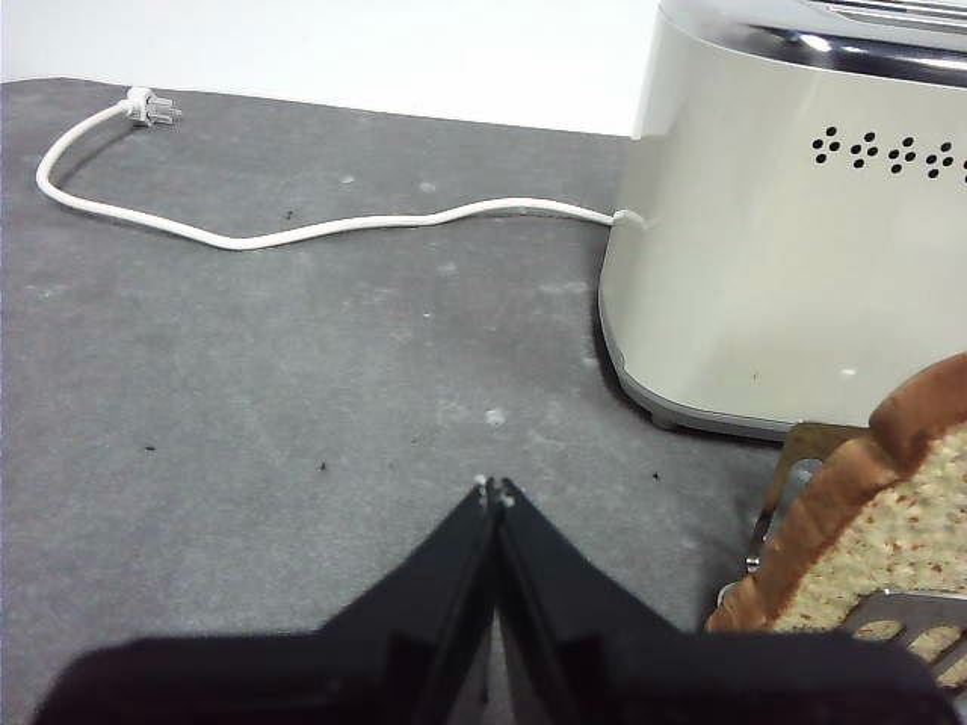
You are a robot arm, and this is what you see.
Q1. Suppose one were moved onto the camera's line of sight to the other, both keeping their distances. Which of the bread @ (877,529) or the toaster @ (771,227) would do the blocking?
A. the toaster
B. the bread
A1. B

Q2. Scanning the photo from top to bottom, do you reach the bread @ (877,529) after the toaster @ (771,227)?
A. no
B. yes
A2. B

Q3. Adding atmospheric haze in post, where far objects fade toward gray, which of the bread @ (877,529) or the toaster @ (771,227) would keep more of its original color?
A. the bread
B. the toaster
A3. A

